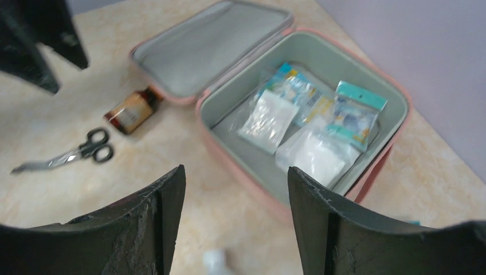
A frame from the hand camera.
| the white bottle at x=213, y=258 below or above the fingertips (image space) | below |
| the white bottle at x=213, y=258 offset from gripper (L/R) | left by 3cm |
